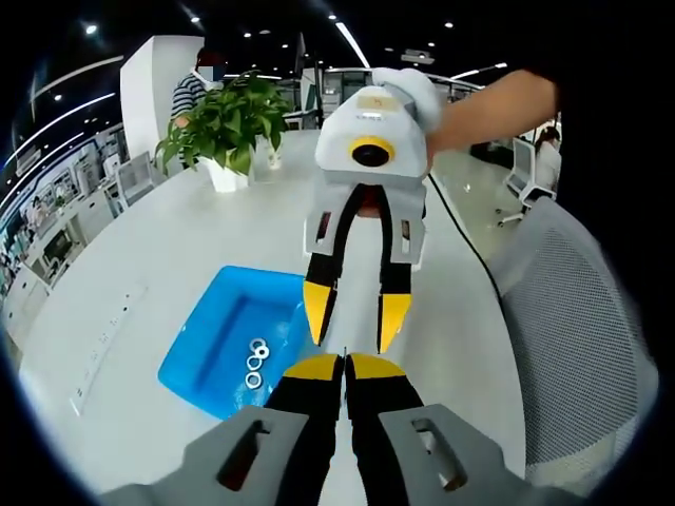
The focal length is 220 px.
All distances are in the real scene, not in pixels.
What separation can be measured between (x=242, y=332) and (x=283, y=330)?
52 millimetres

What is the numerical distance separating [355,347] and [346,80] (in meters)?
6.33

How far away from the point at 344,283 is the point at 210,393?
0.22m

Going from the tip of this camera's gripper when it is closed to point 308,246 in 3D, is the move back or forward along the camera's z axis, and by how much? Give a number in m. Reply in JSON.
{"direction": "forward", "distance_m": 0.053}

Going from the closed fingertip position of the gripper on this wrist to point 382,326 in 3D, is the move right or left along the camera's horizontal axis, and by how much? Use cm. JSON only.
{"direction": "right", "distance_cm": 2.5}

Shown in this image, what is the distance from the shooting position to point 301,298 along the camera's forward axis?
0.838ft

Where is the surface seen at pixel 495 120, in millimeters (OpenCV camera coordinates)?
(178, -155, 179)

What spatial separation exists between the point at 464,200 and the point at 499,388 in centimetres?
258.8

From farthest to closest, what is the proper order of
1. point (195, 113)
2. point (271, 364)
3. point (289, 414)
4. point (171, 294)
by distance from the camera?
point (195, 113)
point (171, 294)
point (271, 364)
point (289, 414)

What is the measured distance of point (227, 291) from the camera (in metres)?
0.25

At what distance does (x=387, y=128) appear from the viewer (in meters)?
0.11

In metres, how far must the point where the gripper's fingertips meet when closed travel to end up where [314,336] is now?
0.05

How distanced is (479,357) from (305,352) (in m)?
0.20

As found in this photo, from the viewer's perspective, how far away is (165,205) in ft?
1.84

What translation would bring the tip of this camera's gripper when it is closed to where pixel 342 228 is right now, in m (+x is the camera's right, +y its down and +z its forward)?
(-0.003, -0.078, 0.054)

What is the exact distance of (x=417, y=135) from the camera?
11.2 cm

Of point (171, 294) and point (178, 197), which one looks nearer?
point (171, 294)

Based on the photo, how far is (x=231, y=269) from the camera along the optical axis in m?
0.25

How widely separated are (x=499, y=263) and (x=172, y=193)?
0.99 metres

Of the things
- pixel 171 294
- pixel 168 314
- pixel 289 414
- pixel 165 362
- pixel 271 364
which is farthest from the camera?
pixel 171 294

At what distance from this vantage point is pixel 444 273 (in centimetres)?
31.5

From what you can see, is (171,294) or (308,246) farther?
(171,294)

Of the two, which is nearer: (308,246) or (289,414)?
(289,414)

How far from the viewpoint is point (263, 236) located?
1.300 feet

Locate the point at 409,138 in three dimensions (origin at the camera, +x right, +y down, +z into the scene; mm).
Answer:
(38, -65, 111)

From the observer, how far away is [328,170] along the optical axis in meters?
0.15

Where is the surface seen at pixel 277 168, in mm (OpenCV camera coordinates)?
(-226, -302, 723)
